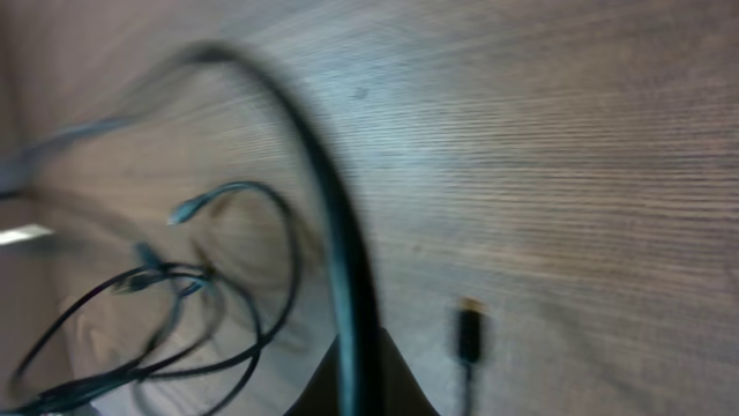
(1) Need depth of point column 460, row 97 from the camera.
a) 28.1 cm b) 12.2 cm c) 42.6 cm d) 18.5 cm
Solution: d)
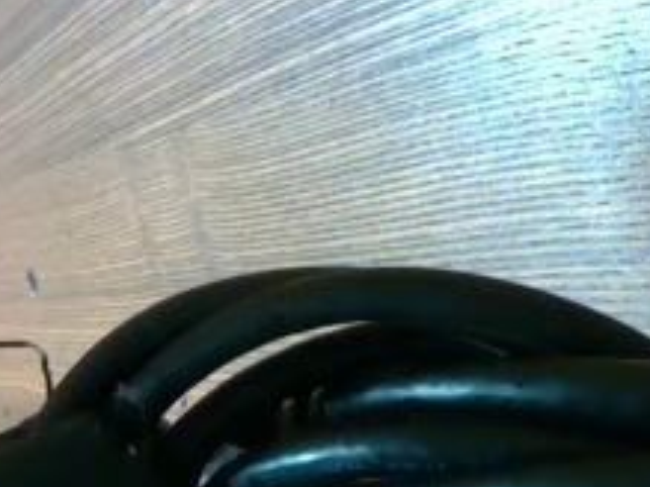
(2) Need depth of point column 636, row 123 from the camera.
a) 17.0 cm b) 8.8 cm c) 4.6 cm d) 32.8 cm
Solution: a)
